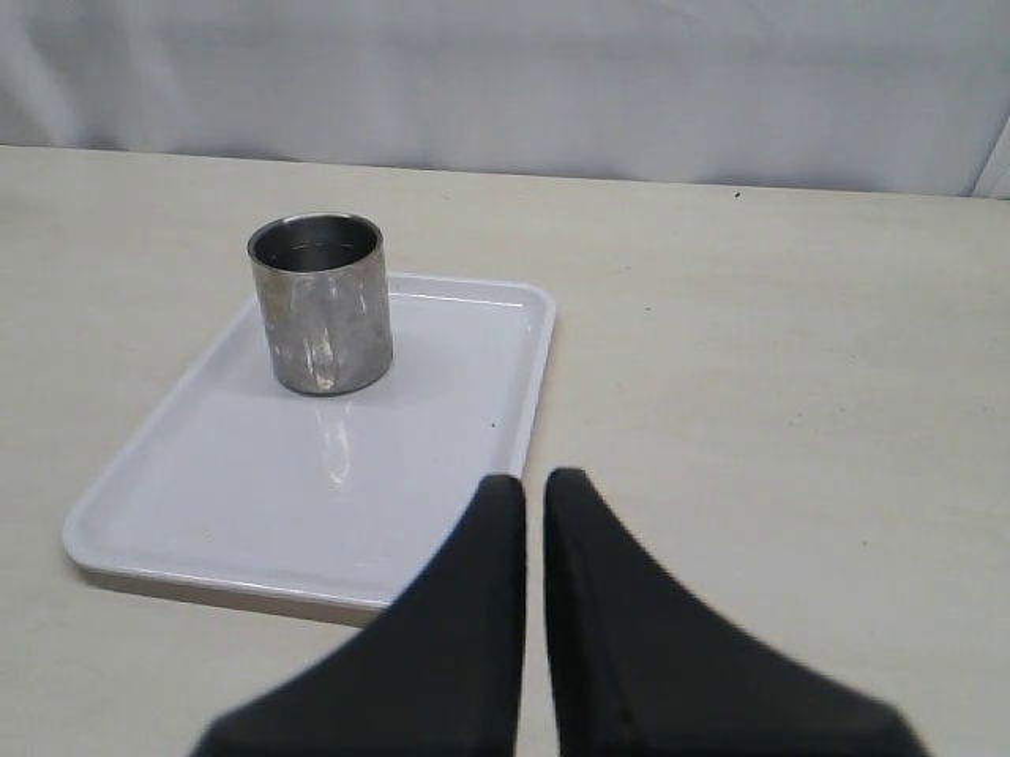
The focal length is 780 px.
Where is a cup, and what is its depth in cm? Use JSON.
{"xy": [310, 298], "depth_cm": 39.7}
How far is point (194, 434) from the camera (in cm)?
40.4
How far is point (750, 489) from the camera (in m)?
0.38
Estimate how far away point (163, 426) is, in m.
0.40
